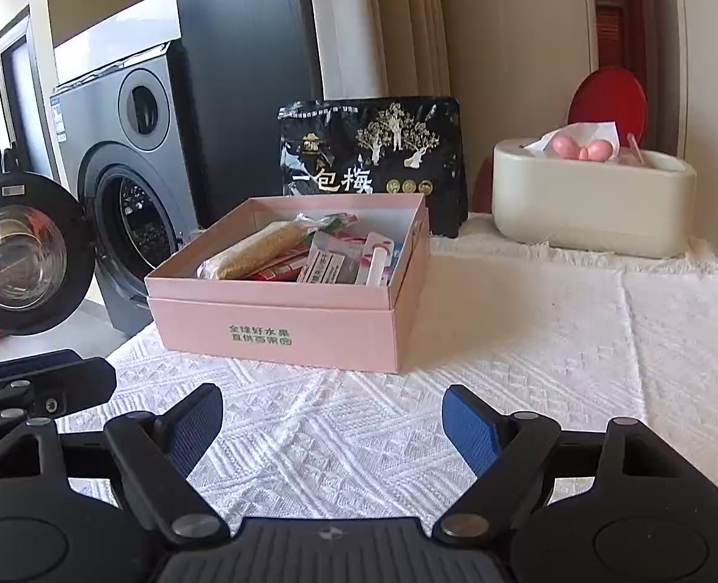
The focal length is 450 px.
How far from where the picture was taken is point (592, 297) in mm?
372

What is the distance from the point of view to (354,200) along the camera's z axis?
46.3 centimetres

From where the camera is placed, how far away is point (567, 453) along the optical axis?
8.4 cm

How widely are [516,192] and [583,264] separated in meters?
0.103

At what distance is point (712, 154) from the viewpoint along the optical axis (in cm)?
74.6

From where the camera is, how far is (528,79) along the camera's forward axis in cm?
77.7

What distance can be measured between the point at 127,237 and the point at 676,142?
4.808 ft

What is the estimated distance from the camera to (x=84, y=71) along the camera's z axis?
954 millimetres

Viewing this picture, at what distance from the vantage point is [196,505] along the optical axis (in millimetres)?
60

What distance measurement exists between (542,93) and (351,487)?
2.688ft

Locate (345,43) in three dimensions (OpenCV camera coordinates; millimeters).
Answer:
(-14, -334, 553)

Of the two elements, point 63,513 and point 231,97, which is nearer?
point 63,513

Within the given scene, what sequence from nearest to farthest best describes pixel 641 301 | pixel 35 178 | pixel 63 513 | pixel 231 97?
pixel 63 513, pixel 641 301, pixel 231 97, pixel 35 178

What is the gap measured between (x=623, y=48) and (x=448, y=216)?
0.962 m

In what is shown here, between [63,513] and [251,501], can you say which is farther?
[251,501]

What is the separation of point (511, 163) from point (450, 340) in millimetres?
220

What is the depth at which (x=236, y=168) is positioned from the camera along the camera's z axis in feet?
2.720

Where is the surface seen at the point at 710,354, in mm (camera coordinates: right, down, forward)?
(279, 50, 279)

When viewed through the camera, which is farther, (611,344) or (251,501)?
(611,344)

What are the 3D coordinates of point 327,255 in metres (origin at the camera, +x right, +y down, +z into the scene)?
(-0.025, -0.029, 0.366)

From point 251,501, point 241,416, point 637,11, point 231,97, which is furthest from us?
point 637,11

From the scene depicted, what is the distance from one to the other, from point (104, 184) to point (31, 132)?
0.646 metres

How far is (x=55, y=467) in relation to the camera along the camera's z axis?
0.062 m
